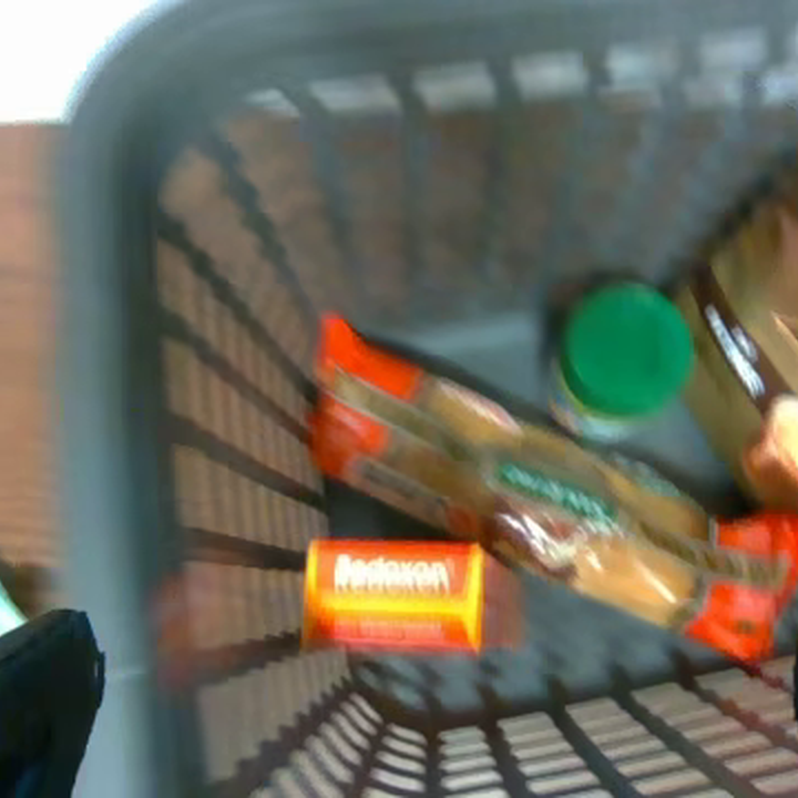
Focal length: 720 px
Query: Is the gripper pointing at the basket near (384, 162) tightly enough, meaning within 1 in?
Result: No
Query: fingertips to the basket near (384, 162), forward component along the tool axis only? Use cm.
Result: Something like 23.2 cm.
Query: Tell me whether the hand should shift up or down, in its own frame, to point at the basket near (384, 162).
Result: You'd move up.
